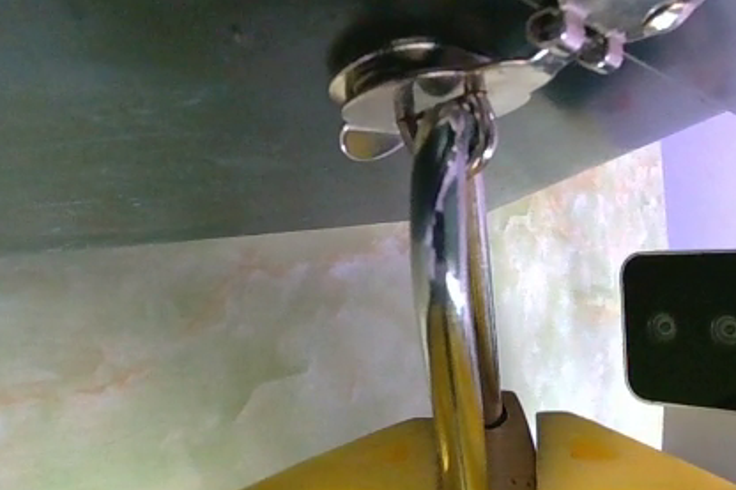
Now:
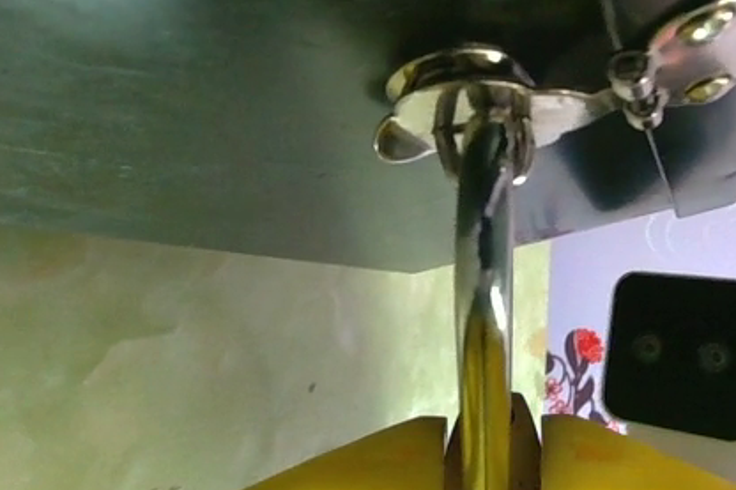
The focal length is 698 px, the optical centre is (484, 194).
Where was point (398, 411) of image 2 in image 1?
hidden
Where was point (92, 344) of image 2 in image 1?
[239, 387]
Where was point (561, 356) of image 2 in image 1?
hidden
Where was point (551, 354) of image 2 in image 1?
hidden
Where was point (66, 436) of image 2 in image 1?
[226, 468]
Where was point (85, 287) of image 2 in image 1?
[229, 338]
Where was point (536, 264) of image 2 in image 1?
hidden
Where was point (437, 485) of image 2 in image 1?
on the gripper
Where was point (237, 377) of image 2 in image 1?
[368, 407]
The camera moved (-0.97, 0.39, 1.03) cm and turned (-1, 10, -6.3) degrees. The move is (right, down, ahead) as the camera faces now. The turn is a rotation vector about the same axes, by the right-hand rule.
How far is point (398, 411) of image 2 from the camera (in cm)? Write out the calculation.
Same point in image 1: hidden, so can't triangulate
Depth by eye ≈ 28.8 cm
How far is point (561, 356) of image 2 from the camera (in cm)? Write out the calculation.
Same point in image 1: hidden, so can't triangulate
Depth by eye ≈ 61.6 cm
